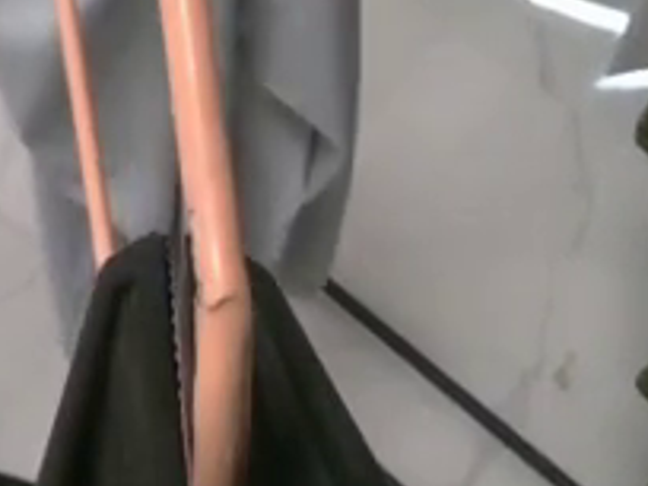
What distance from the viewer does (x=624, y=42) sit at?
1.580m

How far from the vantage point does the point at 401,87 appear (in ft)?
5.109

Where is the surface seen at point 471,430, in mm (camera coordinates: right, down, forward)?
(166, 222, 1269)

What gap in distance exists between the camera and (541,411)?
1.293 metres

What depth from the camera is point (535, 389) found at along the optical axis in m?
1.309

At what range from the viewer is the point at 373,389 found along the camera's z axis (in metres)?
1.284

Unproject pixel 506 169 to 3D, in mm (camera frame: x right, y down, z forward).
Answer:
(236, -98, 1491)

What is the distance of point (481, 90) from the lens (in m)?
1.570

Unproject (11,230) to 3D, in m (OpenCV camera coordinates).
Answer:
(-0.426, -0.019, 1.359)

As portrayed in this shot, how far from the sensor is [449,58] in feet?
5.240

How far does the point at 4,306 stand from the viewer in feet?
4.245

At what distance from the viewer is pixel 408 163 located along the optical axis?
58.37 inches
